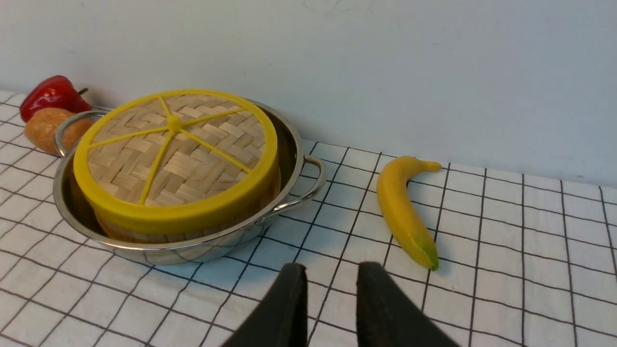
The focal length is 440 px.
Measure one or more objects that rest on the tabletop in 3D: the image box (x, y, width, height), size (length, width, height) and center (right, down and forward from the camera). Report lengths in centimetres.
- metal bowl with handles: [53, 100, 274, 165]; [29.0, 19.2, 7.2]; [-12.7, 3.1, 50.9] cm
- yellow banana: [376, 156, 65, 114]; [16.6, 7.5, 3.3]; [11.8, 3.9, 52.1] cm

